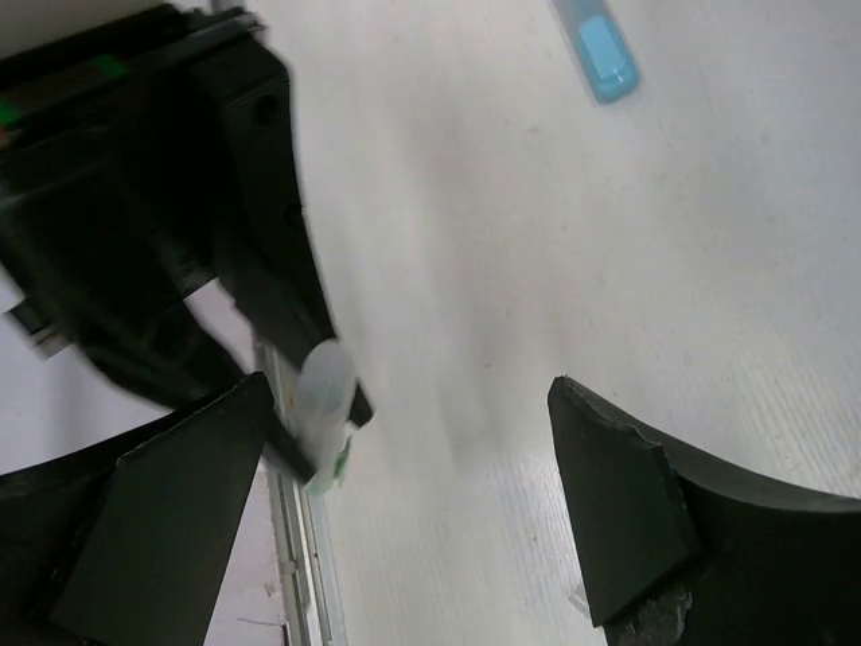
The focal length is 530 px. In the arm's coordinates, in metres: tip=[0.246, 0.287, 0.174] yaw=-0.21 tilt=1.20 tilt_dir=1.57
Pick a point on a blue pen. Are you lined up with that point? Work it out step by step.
Blue pen: at (602, 50)
Spot straight below the gripper: (550, 428)
Error right in the image ≈ 0.046 m
Error up in the image ≈ 0.200 m
Image right, in the arm's axes = (cos(yaw), sin(yaw)) = (cos(-0.21), sin(-0.21)) = (0.978, -0.208)
Image up, in the arm's axes = (-sin(yaw), cos(yaw)) = (0.208, 0.978)
Move = error right * image right + error up * image up = 0.046 * (0.978, -0.208) + 0.200 * (0.208, 0.978) = (0.087, 0.186) m
Target = tip + move = (0.246, 0.287) + (0.087, 0.186) = (0.333, 0.473) m
Length of the move = sqrt(0.087^2 + 0.186^2) = 0.205 m
Lined up (within 0.02 m)? 0.205 >= 0.02, so no
